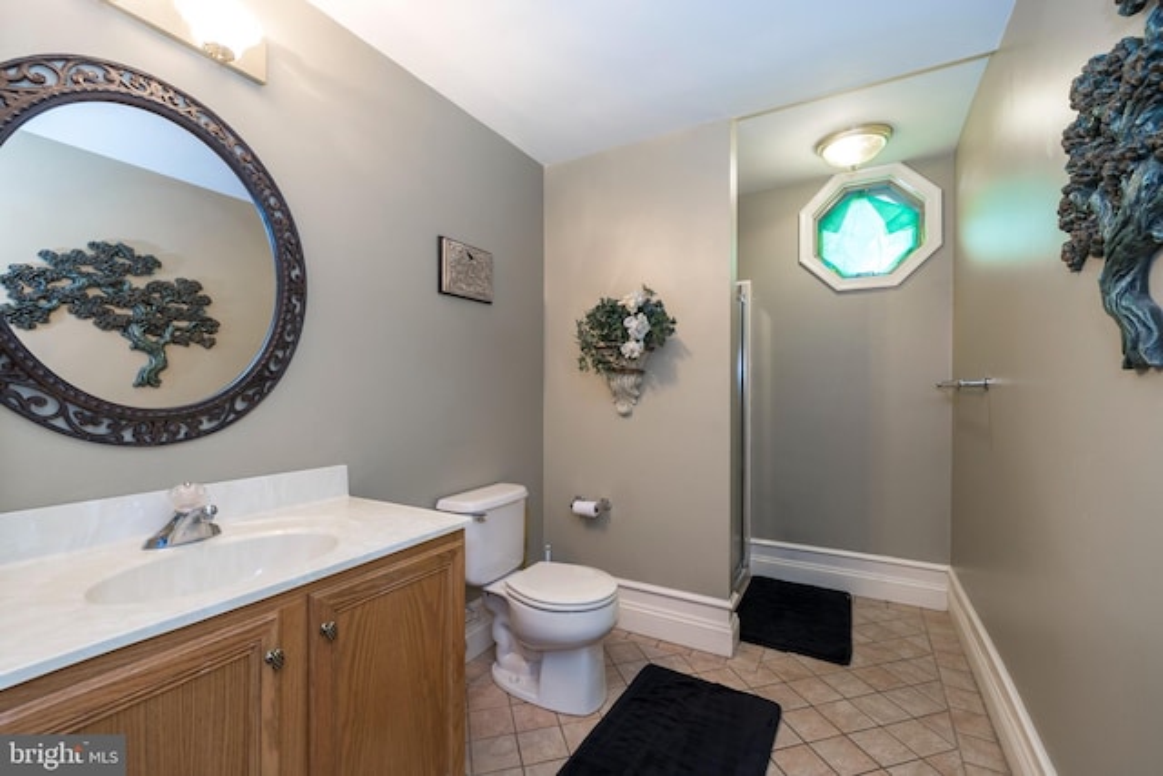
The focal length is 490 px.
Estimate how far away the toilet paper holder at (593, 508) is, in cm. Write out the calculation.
Opposite edges: (569, 506), (610, 509)
True size ≈ 20.8 cm
Size in the image = √((610 − 569)² + (509 − 506)²) = 41 px
Depth = focal length × true size ÷ size in the image = 490 × 20.8 ÷ 41 = 248.6 cm
